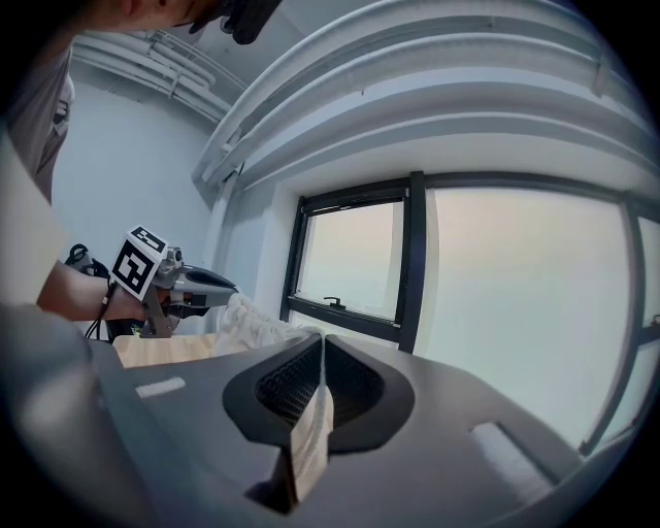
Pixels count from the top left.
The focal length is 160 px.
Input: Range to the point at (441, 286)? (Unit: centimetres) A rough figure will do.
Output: Maybe 69 centimetres.
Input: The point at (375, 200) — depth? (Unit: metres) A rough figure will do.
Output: The point at (375, 200) sits about 0.91 metres away.
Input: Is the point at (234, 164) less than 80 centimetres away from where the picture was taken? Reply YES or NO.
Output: NO
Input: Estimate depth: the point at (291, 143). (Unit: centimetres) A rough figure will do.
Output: Looks like 94 centimetres.
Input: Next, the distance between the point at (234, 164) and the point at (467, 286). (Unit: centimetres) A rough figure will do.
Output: Around 180 centimetres, point to point.
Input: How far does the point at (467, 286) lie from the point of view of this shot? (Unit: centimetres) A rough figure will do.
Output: 61 centimetres or so.
